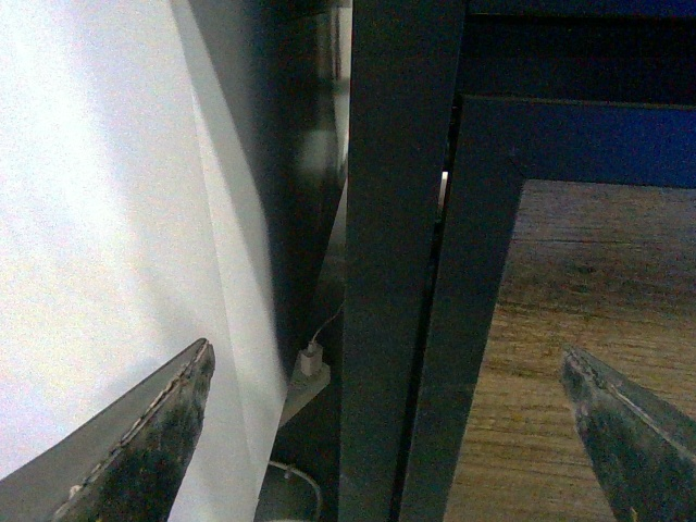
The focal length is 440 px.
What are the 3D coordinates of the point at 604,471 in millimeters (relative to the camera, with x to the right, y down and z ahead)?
(51, 41, 86)

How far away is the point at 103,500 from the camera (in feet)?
0.210

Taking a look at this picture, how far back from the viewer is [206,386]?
9.8 centimetres

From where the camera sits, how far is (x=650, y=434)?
75 millimetres

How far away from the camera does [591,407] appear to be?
8.9 cm

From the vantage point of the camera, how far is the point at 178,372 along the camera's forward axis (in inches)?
3.32

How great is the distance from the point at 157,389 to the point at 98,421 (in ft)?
0.035

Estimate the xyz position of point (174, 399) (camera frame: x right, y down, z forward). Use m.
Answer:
(-0.032, 0.025, 0.081)

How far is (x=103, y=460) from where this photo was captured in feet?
0.210

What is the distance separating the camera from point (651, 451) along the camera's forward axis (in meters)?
0.075

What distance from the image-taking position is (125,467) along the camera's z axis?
2.68 inches

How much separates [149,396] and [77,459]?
1.5 centimetres

